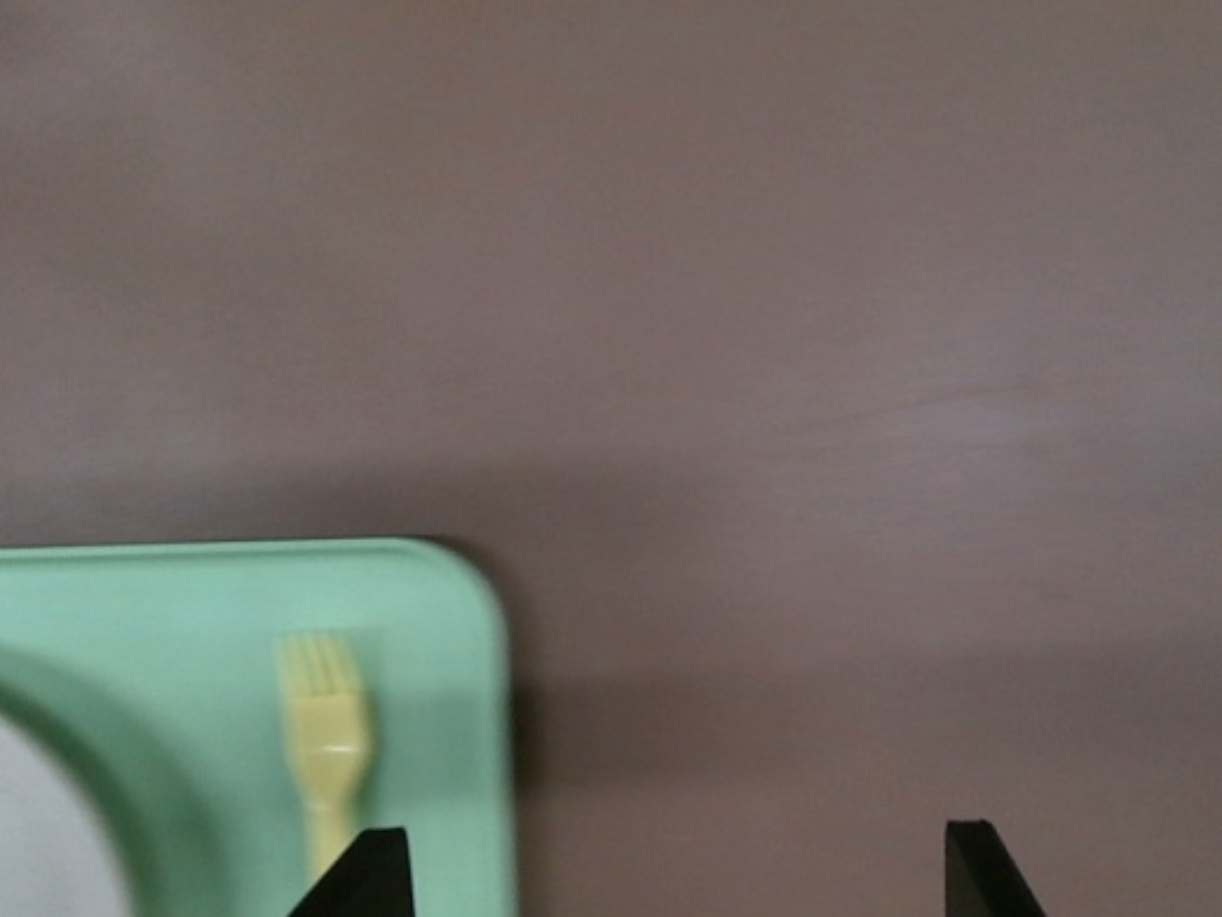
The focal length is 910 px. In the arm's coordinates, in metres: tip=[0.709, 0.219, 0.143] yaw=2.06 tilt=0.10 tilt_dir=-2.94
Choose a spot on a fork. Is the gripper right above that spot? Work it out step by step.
Fork: pixel (324, 735)
Going straight down, the gripper lands at: (692, 674)
Offset right in the picture ≈ -0.122 m
Offset up in the picture ≈ -0.017 m
Picture right, in the arm's axes = (cos(yaw), sin(yaw)) = (cos(2.06), sin(2.06)) = (-0.470, 0.883)
Picture up, in the arm's axes = (-sin(yaw), cos(yaw)) = (-0.883, -0.470)
Move = offset right * picture right + offset up * picture up = -0.122 * (-0.470, 0.883) + (-0.017) * (-0.883, -0.470) = (0.072, -0.100) m
Goal = tip + move = (0.709, 0.219) + (0.072, -0.100) = (0.781, 0.119) m
Distance to move = sqrt(0.072^2 + (-0.100)^2) = 0.123 m
Lined up (within 0.02 m)? 0.123 >= 0.02, so no
